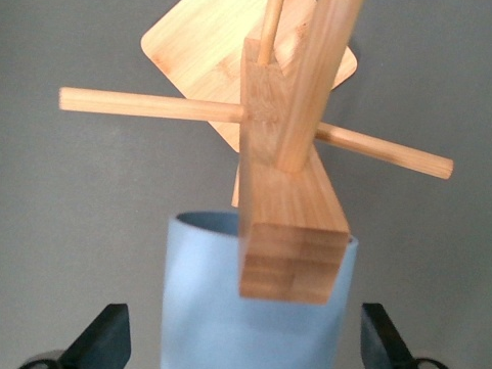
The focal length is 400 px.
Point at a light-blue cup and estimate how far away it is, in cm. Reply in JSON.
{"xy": [243, 360], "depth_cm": 13.3}
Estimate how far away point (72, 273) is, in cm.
52.6
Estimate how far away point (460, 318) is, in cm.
58.7
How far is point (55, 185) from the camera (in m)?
0.469
